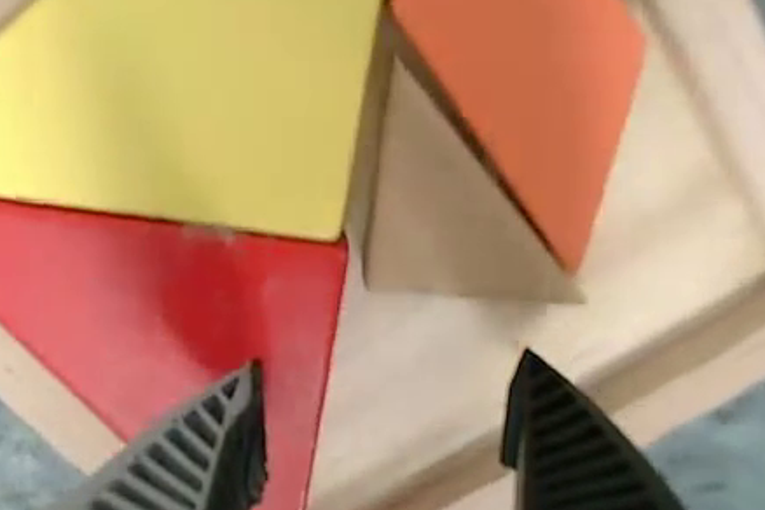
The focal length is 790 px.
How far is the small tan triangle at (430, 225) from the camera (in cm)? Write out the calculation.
Real span ≈ 2.4 cm
Edges: (365, 276), (493, 176)
Span in pixels = sqrt((493 - 365)^2 + (276 - 176)^2) = 162 px
Distance = focal length * real span / span in pixels = 790 * 2.4 / 162 = 11.7 cm
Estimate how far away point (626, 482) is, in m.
0.095
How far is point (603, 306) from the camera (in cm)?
12.0
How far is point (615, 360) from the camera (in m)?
0.124
